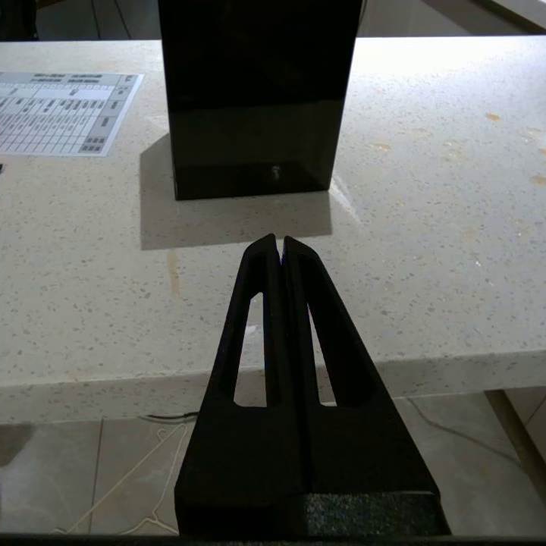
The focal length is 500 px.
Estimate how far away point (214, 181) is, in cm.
40.2
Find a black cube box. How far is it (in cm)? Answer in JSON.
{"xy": [255, 51], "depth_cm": 33.1}
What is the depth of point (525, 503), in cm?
106.3
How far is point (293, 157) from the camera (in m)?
0.396
